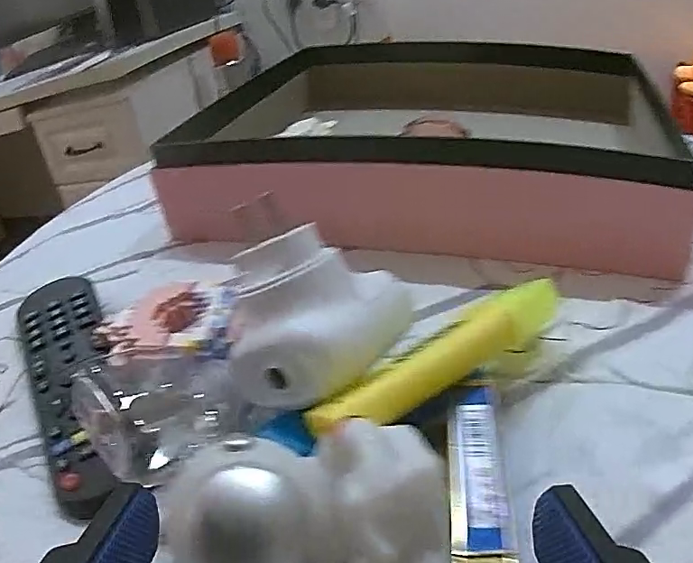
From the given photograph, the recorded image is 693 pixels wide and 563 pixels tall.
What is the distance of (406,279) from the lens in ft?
0.831

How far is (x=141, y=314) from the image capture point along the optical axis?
21.4 centimetres

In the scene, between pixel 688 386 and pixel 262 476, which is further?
pixel 688 386

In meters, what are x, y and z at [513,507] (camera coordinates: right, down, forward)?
(0.049, 0.065, 0.147)

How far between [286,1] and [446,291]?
132.7 cm

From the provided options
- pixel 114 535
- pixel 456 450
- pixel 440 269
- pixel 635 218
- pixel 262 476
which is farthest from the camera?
pixel 440 269

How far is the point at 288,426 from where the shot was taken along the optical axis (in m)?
0.169

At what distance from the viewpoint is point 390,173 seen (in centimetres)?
25.3

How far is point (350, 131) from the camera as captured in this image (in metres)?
0.422

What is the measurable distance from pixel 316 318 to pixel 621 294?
140 mm

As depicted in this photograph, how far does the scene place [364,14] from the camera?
51.18 inches

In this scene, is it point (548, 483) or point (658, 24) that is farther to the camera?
point (658, 24)

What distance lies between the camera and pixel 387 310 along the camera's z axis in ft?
0.605

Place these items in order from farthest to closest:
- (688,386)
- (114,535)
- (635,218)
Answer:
(635,218), (688,386), (114,535)

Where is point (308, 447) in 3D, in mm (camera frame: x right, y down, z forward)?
(-12, 50, 163)

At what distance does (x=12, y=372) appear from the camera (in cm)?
22.8

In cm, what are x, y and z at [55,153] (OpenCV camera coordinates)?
(-65.9, -30.8, 113.0)

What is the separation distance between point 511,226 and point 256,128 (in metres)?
0.223

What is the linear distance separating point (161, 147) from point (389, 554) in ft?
0.821

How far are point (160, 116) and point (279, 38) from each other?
453 millimetres

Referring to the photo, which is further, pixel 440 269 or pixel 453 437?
pixel 440 269

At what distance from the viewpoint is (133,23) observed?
112.1 cm

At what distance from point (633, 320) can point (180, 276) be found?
21.5 cm
